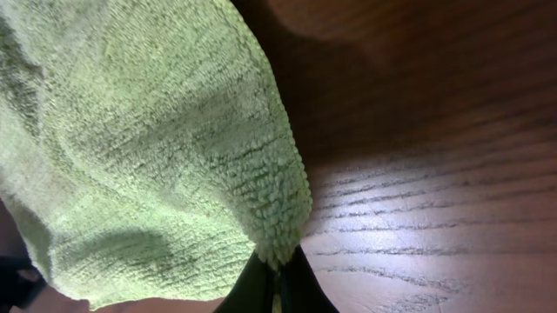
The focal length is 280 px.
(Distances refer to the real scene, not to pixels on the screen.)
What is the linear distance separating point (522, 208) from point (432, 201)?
0.025 m

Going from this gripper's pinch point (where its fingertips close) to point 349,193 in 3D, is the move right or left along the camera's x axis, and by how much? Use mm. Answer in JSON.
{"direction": "right", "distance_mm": 30}

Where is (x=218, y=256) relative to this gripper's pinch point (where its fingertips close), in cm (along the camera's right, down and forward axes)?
(-3.0, 1.8, 5.3)

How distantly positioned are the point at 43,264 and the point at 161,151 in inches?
7.85

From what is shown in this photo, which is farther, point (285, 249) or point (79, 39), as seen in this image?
point (79, 39)

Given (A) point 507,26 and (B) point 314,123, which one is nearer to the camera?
(A) point 507,26

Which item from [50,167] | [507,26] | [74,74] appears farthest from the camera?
[50,167]

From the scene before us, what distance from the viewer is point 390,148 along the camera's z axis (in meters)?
0.100

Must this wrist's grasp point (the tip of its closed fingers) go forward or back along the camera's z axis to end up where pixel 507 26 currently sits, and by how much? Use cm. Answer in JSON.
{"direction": "back", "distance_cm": 1.9}

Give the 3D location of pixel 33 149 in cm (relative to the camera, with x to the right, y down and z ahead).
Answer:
(-17.2, -0.4, 19.8)

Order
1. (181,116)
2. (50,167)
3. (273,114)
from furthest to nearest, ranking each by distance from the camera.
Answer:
(50,167), (181,116), (273,114)

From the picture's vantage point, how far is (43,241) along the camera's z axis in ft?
0.774

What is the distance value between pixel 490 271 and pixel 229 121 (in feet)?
0.370

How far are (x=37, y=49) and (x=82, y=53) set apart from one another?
0.036 m

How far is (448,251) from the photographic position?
105 millimetres

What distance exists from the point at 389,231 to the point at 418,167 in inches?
1.17

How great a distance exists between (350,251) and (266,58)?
0.287 feet

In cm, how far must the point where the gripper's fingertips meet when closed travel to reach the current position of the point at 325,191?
3.6

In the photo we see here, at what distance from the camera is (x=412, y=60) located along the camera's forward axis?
0.088 metres

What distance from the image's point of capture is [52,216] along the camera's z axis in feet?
0.726

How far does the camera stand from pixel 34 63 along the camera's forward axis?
15.9 centimetres

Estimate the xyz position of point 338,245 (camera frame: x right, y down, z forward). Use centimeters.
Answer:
(2.8, 4.0, 12.4)

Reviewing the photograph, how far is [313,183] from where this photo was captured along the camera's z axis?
118 millimetres

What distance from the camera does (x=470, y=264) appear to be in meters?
0.103

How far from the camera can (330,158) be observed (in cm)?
11.1

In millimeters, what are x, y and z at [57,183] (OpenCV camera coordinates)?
(-157, 20, 201)

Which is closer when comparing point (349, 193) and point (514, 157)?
point (514, 157)
